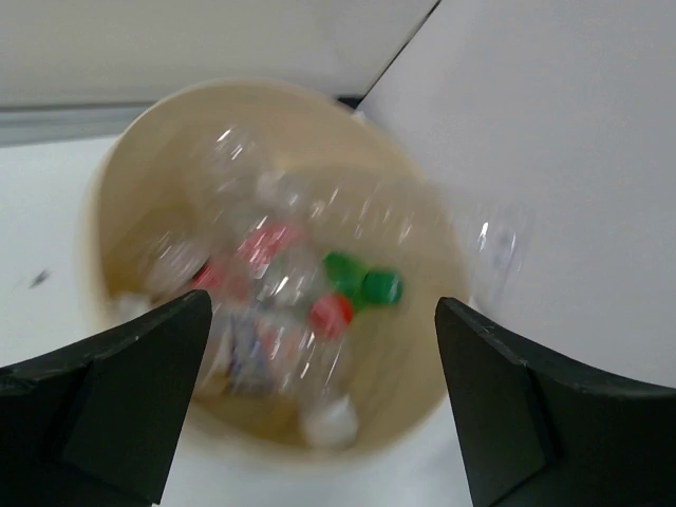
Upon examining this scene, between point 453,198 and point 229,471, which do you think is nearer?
point 229,471

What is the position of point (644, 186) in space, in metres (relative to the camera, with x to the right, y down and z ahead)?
(0.351, -0.081, 0.470)

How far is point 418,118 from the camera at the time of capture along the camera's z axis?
2.216 ft

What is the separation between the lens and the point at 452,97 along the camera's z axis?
622mm

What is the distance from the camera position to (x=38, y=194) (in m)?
0.40

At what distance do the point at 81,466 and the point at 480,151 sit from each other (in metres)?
0.62

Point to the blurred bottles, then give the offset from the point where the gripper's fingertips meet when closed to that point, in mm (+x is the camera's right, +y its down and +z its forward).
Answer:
(275, 306), offset (-38, 18, 142)

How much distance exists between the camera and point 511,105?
560 millimetres

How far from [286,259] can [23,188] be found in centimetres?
28.2

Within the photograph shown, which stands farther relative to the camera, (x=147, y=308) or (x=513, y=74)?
(x=513, y=74)

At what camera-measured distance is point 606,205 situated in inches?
19.78

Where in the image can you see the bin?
(107, 211)

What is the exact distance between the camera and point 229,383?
255mm

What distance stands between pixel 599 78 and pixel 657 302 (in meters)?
0.27

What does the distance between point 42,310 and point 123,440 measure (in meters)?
0.34

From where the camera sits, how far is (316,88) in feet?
2.17

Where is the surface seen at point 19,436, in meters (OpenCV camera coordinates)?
(-0.049, 0.028, 0.063)

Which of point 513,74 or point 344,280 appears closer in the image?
point 344,280

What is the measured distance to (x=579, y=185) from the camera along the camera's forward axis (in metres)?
0.52
